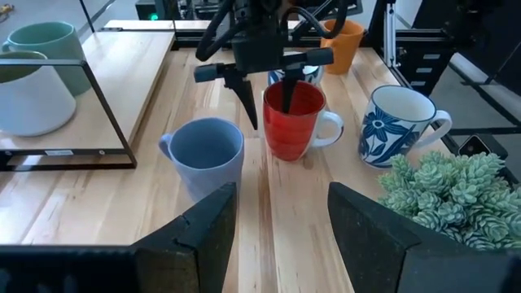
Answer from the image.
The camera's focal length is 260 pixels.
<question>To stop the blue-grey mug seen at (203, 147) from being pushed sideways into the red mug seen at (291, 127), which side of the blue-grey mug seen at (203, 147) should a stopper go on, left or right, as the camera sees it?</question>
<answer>right</answer>
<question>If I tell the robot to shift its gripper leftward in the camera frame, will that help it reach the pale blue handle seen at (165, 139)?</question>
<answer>yes</answer>
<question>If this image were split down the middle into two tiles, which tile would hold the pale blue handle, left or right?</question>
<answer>left</answer>
